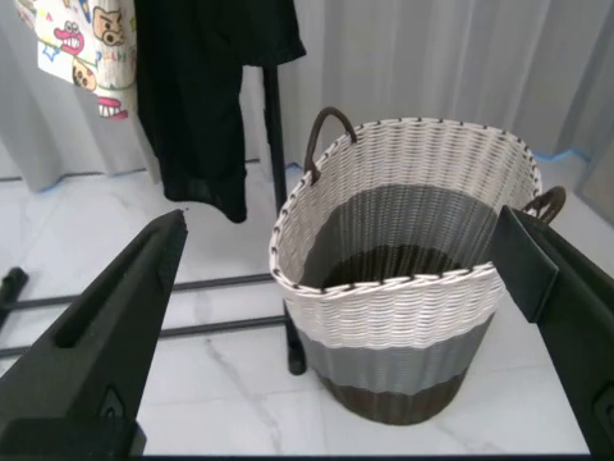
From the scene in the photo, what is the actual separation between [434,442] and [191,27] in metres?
0.79

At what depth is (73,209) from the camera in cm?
133.1

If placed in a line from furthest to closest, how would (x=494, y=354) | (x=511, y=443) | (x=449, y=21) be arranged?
(x=449, y=21) > (x=494, y=354) > (x=511, y=443)

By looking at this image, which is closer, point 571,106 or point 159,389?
point 159,389

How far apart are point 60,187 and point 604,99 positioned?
1863 millimetres

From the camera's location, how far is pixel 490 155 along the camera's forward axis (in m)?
0.79

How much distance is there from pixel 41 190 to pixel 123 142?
32.1cm

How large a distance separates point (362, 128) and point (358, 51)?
64.1 cm

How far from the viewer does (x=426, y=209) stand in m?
0.89

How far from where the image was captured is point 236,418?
80.8 centimetres

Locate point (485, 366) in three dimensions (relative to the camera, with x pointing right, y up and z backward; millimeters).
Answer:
(379, -289, -869)

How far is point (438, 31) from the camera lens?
1.22 meters

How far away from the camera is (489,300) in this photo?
534mm

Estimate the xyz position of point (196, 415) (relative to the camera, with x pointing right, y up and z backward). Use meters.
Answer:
(-0.218, -0.366, -0.816)

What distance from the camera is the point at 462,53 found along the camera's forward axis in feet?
4.12

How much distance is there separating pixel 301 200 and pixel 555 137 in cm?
126.4

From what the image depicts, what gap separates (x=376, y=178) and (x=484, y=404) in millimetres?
494

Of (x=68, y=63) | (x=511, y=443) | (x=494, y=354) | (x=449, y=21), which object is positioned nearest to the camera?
(x=68, y=63)

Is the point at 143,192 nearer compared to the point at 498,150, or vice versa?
the point at 498,150

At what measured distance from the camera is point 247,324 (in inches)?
38.14

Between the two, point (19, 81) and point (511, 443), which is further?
point (19, 81)

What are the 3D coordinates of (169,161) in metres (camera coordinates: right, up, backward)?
(-0.250, 0.125, -0.756)

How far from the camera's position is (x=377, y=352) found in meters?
0.57
